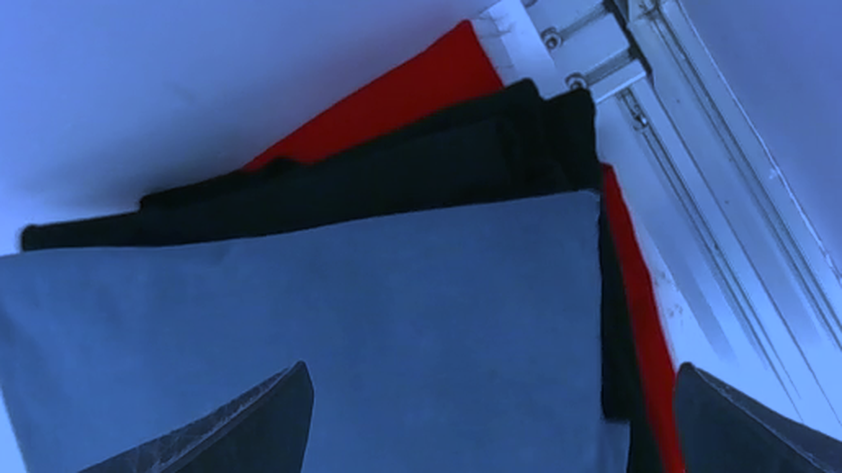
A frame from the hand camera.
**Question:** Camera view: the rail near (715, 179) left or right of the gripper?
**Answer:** right

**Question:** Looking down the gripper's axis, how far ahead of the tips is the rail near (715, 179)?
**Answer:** 16.8 centimetres

